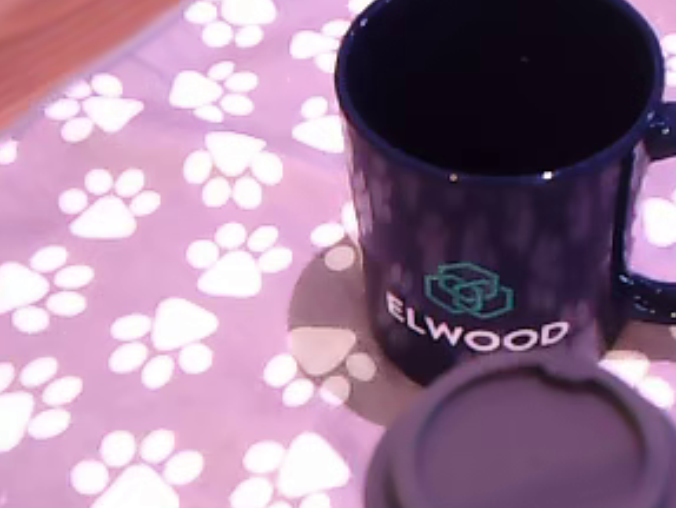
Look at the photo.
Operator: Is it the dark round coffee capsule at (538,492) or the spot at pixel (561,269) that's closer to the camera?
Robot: the dark round coffee capsule at (538,492)
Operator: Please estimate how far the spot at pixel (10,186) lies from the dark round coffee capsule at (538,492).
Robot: around 12.5 inches
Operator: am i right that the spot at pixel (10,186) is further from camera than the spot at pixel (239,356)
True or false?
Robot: true
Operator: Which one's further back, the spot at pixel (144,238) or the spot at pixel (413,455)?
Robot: the spot at pixel (144,238)
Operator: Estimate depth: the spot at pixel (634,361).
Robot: around 12.5 inches
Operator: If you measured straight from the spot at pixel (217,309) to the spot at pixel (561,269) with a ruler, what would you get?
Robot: around 4.8 inches
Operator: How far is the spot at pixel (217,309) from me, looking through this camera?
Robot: around 13.6 inches
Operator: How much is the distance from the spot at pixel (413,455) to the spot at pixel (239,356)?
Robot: around 9.2 inches
